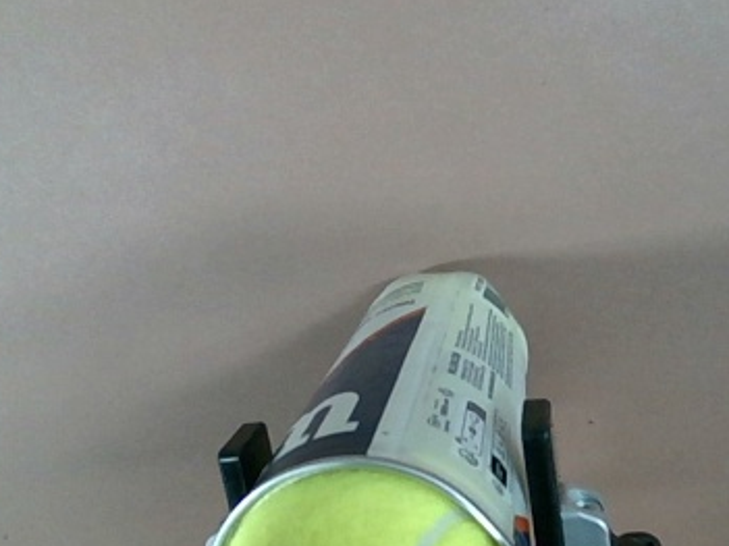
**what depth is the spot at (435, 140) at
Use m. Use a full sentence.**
Along the camera's viewing axis, the spot at (435, 140) is 0.357 meters out.

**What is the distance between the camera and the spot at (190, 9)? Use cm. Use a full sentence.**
The distance from the camera to the spot at (190, 9) is 36.5 centimeters.

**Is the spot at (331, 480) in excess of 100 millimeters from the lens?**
yes

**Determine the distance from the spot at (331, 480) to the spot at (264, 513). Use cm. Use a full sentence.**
Taking depth into account, the spot at (331, 480) and the spot at (264, 513) are 1.6 centimeters apart.

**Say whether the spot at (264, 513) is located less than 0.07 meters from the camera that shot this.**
no

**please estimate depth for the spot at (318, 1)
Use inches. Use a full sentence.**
In camera coordinates, the spot at (318, 1) has a depth of 13.9 inches.

